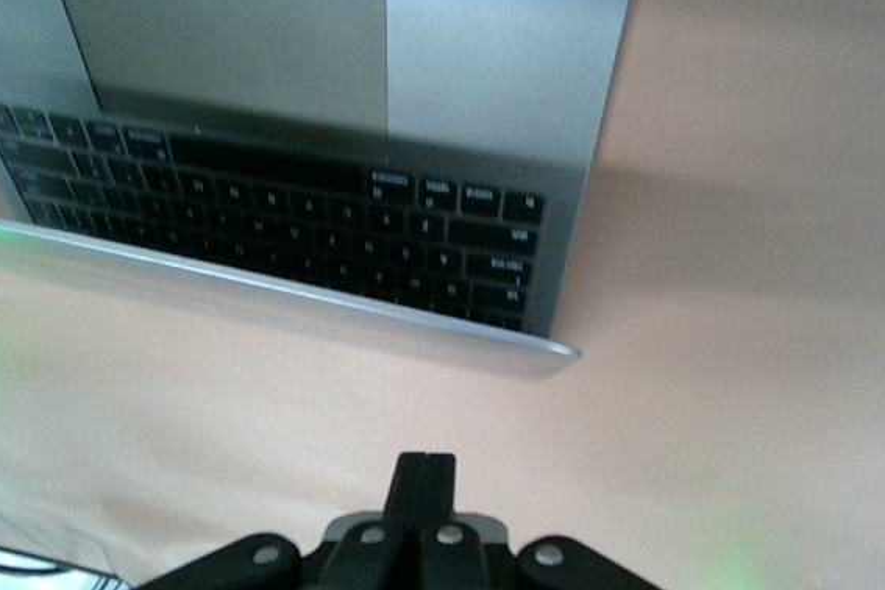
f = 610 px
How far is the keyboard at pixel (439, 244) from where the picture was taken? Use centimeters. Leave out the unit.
28.7
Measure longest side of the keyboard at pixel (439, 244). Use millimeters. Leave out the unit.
273
